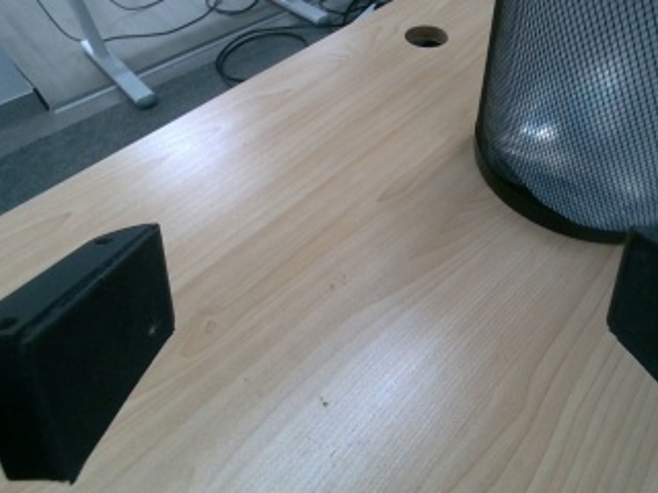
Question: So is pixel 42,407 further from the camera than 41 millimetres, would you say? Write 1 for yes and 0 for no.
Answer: 1

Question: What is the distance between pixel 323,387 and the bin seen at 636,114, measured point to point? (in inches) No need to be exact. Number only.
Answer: 10

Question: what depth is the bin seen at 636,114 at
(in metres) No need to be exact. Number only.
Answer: 0.25

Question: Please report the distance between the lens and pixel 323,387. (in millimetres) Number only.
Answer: 270

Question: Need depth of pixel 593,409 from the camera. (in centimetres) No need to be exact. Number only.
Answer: 25

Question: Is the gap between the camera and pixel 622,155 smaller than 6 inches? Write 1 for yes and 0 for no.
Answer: 0

